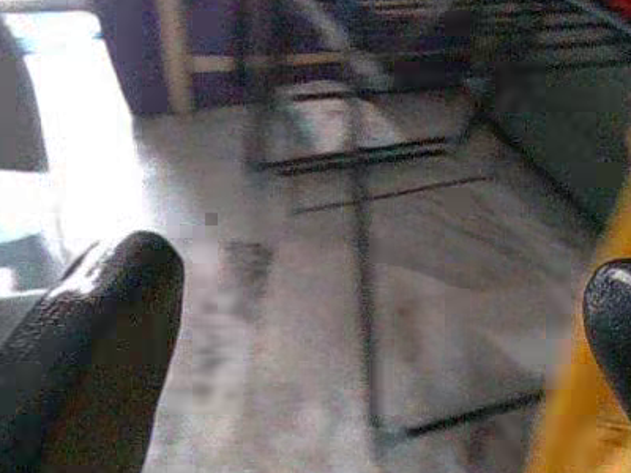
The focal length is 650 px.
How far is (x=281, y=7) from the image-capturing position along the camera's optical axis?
1083 mm

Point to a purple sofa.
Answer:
(161,10)

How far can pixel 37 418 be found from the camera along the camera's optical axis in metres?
0.063

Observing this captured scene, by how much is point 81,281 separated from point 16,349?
14mm

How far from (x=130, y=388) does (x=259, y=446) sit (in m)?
0.949

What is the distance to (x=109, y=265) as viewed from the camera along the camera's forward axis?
8.7 centimetres

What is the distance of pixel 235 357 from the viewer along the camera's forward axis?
1116 millimetres

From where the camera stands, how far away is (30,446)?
0.061 metres

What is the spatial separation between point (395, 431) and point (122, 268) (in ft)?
3.118

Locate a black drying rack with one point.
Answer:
(360, 161)

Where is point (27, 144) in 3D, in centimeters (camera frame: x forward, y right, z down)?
(56.4, -24.7, -7.9)

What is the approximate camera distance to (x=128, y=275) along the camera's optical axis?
0.086 m

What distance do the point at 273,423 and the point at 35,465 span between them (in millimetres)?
991

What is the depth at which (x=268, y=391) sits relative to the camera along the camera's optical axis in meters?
1.059

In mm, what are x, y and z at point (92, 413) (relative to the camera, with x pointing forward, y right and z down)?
(71, -24, 19)

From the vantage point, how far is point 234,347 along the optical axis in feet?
3.713
